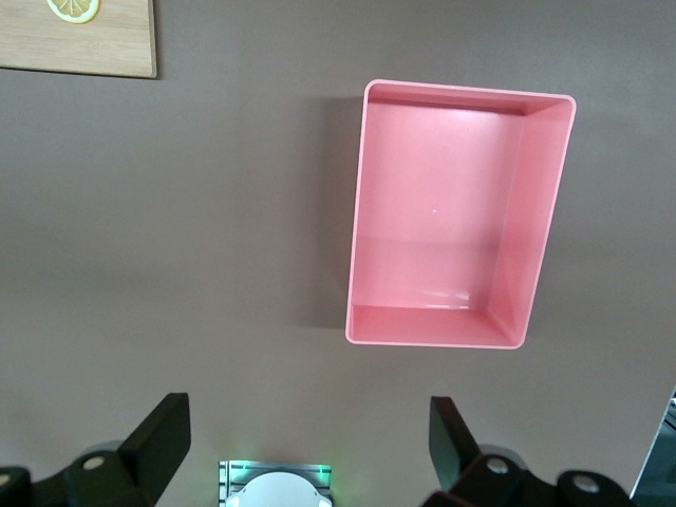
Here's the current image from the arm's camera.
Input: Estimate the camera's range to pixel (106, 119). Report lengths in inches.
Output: 20.9 in, roughly.
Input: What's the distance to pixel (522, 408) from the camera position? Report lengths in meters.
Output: It's roughly 0.695 m from the lens.
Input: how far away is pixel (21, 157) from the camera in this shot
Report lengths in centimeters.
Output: About 54.1 cm from the camera.
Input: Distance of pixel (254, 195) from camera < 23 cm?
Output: No
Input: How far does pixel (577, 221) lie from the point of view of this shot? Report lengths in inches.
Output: The camera is 23.6 in from pixel (577, 221).
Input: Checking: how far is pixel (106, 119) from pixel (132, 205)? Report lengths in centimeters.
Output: Roughly 11.5 cm in a straight line.
